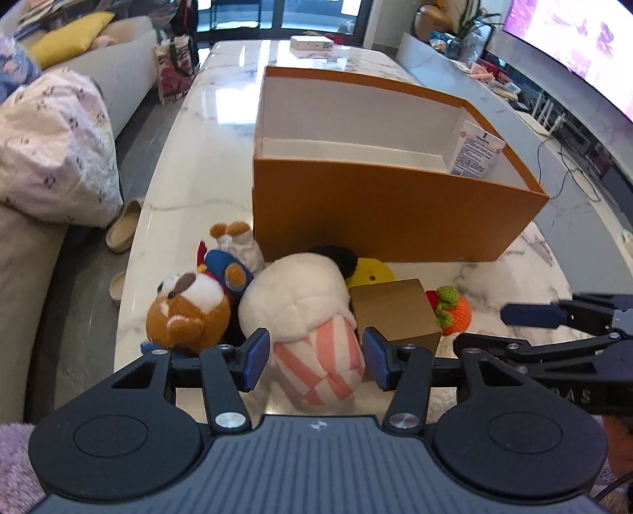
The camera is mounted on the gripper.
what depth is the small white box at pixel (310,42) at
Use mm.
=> roughly 729mm
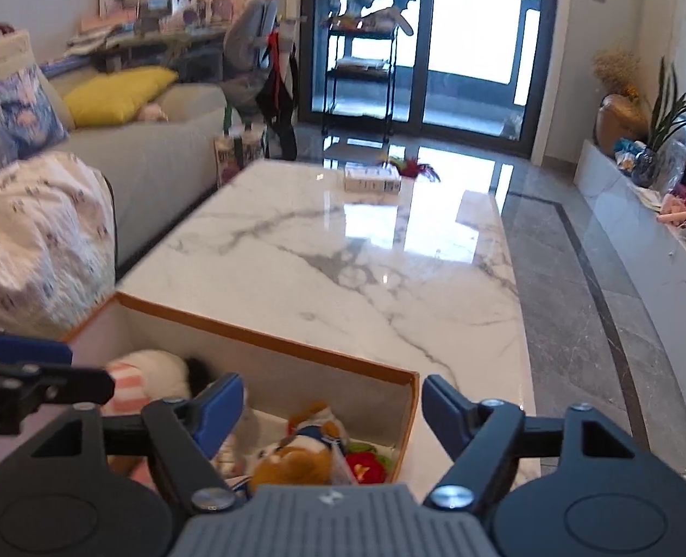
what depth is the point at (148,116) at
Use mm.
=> roughly 1363mm
